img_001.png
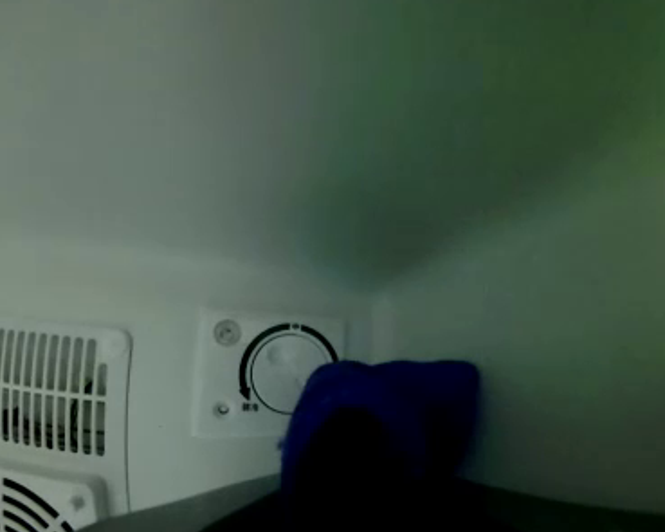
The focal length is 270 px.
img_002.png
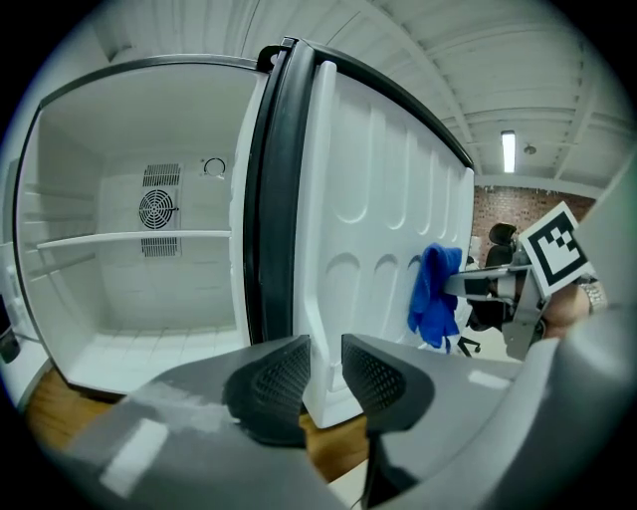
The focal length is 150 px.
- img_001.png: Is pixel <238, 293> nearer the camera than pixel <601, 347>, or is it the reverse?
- Pixel <601, 347>
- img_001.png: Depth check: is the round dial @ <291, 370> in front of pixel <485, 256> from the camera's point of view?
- No
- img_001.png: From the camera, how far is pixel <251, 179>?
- Approx. 8.2 centimetres
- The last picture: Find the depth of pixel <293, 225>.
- Approx. 10.7 centimetres
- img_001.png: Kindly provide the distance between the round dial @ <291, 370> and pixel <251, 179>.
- Approx. 7.5 centimetres
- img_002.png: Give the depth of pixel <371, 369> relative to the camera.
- Approx. 7.2 centimetres
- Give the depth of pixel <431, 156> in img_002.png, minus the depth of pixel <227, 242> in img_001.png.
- 6.4 centimetres
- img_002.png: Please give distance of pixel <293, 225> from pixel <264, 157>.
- Approx. 5.5 centimetres
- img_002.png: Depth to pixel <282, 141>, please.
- Approx. 9.0 centimetres
